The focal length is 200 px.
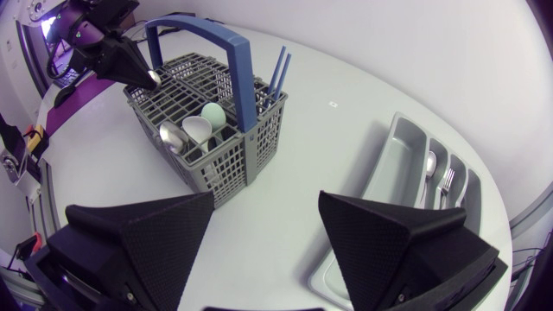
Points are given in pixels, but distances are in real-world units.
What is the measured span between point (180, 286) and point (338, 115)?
409mm

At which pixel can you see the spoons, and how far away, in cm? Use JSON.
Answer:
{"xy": [199, 130], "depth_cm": 19.6}

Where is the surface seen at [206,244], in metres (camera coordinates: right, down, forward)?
(-0.082, 0.129, 0.226)

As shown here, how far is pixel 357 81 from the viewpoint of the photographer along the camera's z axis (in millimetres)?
508

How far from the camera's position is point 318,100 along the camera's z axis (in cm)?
43.2

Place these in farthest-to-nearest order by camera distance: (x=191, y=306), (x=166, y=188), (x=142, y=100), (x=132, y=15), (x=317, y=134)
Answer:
(x=132, y=15)
(x=317, y=134)
(x=166, y=188)
(x=142, y=100)
(x=191, y=306)

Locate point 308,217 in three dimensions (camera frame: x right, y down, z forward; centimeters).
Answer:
(5.5, 10.0, 25.9)

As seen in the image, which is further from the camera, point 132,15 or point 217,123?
point 132,15

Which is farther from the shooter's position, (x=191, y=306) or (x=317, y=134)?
(x=317, y=134)

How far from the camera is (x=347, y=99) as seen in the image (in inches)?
17.50

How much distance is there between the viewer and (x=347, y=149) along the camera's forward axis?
13.51 inches

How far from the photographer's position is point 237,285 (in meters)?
0.194

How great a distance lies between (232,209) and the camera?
0.261 m

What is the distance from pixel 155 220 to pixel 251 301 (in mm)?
207

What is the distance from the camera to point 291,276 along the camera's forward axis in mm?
205

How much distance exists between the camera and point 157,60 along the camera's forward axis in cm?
26.7

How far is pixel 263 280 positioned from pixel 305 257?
0.205 ft

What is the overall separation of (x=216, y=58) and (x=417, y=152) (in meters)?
0.589
